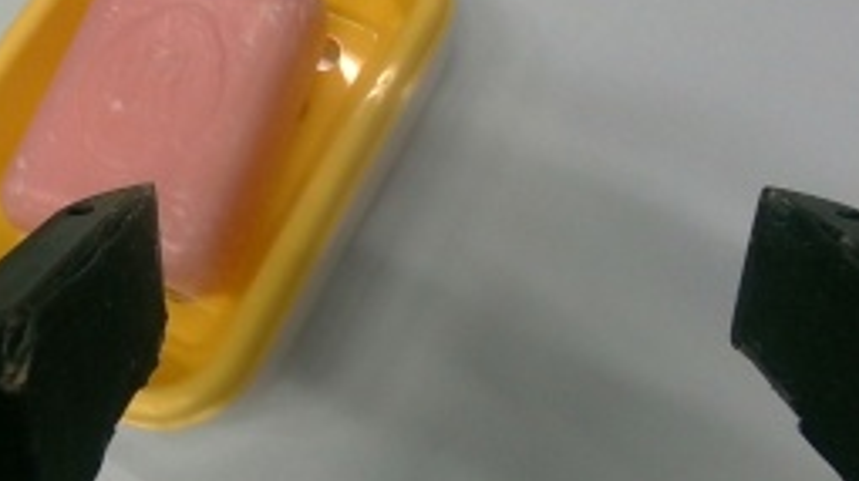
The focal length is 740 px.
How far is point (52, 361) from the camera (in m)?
0.061
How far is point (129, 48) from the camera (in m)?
0.162
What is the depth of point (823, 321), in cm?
8.0
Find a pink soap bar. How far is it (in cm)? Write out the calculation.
Position in the image: (170, 102)
Endpoints: (65, 60), (271, 152)
Span in pixels = √((271 − 65)² + (152 − 60)²) = 226 px
Actual span ≈ 5.1 cm
Depth = focal length × actual span / span in pixels = 740 × 5.1 / 226 = 16.7 cm
